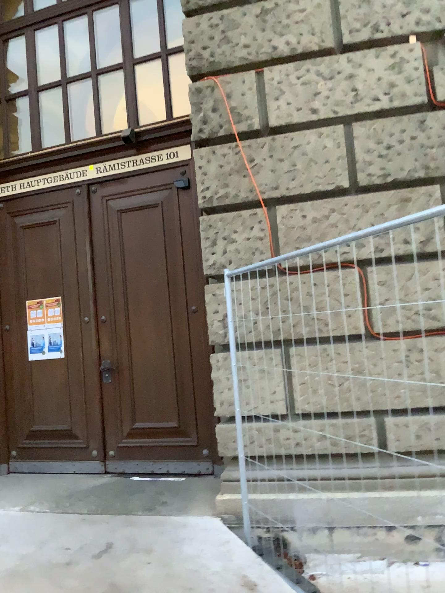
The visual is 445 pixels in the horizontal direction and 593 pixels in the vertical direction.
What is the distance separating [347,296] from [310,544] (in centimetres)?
154

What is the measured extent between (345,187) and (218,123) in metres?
1.04

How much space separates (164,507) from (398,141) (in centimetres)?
307

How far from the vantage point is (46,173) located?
4.97 meters

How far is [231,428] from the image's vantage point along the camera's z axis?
3543 mm

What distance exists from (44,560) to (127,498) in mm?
920

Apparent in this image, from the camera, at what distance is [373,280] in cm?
312

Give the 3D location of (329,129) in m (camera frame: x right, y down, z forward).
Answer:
(0.75, -1.12, 3.44)

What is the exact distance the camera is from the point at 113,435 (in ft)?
15.2

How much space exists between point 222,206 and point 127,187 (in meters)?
1.51

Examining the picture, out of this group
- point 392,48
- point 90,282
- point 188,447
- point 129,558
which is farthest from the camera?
point 90,282

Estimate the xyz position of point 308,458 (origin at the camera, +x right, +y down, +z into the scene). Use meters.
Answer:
(0.58, 1.13, 3.30)

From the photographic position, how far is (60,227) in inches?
194

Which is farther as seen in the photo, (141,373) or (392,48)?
(141,373)

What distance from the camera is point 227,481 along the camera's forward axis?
3686 millimetres

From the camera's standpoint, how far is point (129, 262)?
4.64 metres

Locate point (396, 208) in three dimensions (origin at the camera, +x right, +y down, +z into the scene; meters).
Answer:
(1.18, -0.55, 3.33)

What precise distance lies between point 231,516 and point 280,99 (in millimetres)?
2933

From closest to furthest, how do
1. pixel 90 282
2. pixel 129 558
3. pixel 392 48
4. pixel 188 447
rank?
pixel 129 558 → pixel 392 48 → pixel 188 447 → pixel 90 282

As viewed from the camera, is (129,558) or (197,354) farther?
(197,354)

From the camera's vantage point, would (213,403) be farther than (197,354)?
No

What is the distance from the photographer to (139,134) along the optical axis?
460 cm

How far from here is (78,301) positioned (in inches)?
189
